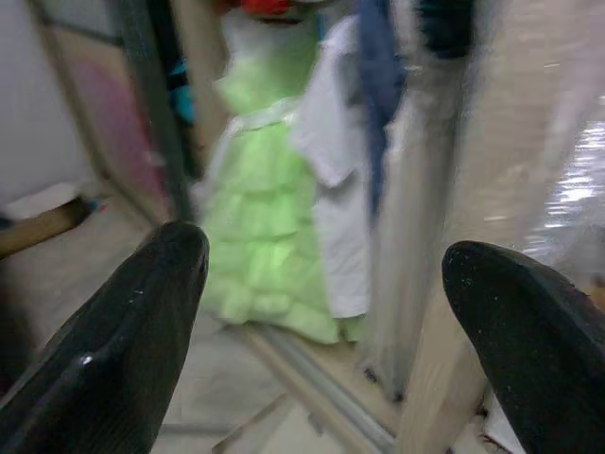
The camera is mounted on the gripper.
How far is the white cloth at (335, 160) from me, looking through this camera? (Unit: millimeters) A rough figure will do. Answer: 549mm
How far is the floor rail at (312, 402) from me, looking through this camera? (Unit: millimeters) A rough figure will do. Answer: 903mm
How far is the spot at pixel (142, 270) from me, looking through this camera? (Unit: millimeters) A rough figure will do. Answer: 71mm
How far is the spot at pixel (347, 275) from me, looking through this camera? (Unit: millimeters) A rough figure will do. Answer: 672mm
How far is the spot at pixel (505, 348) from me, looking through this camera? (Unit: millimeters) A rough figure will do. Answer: 77mm
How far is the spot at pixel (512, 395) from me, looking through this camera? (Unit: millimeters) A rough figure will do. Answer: 75mm
